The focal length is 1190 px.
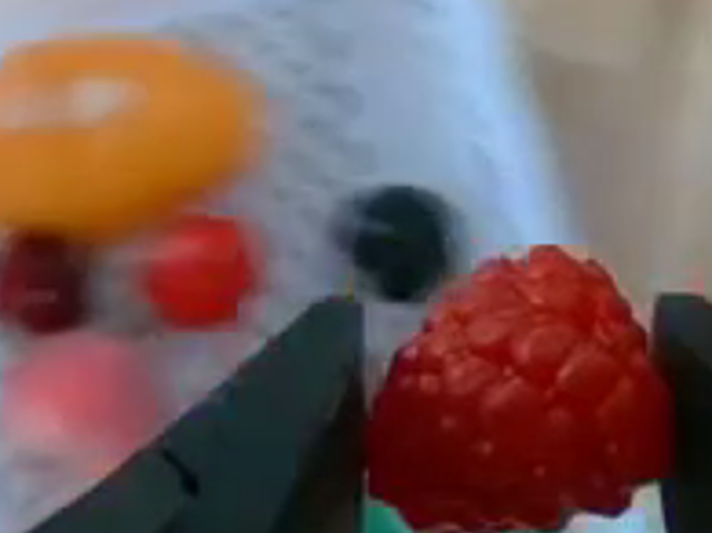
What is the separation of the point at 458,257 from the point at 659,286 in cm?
4.8

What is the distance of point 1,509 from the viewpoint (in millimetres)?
260

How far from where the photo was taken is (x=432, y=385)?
99mm

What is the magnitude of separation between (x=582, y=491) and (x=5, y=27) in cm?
22.5

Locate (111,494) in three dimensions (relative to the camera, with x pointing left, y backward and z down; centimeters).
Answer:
(1.4, -7.0, 1.3)

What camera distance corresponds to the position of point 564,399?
0.095 meters

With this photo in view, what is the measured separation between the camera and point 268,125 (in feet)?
0.897

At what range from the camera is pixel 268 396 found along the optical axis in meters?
0.084

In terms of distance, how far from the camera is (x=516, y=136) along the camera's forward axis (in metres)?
0.187

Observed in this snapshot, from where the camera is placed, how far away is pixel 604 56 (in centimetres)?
27.5

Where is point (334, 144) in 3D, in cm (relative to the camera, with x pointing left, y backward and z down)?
(0.5, -27.2, -2.9)

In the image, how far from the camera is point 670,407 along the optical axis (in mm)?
96

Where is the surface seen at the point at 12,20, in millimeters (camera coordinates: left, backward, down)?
(82, -283, -59)

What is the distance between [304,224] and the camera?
0.882 ft

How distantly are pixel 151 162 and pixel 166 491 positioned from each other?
7.22 inches
